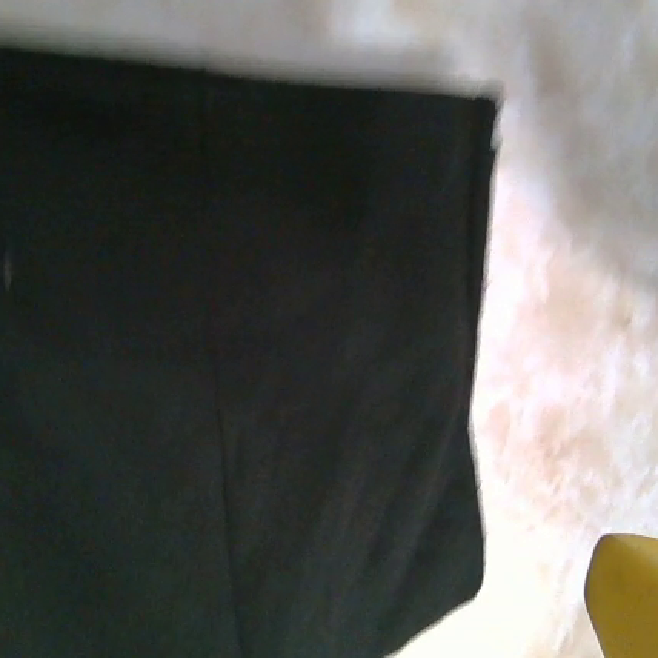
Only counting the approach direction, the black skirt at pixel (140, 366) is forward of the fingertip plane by 0.075 metres.
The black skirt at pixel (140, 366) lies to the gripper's left.
